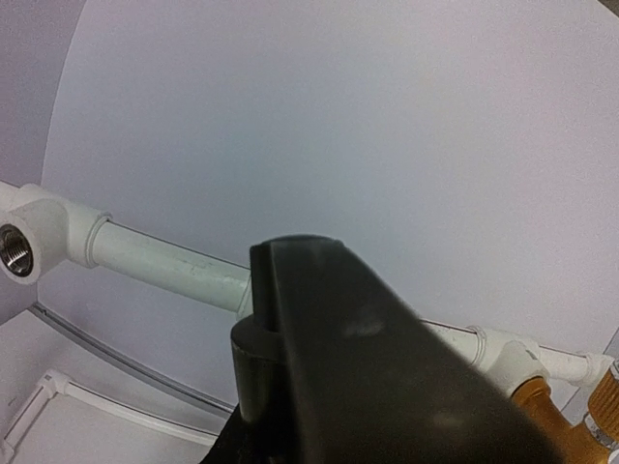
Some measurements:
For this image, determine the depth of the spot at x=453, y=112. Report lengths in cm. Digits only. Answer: 41.3
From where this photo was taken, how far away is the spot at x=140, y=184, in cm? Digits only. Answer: 48.2
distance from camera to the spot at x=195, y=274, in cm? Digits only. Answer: 15.9
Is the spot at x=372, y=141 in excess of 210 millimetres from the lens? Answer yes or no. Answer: Yes.
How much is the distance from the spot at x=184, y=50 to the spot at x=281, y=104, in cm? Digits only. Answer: 17.6
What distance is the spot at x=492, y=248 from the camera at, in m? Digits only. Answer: 0.453
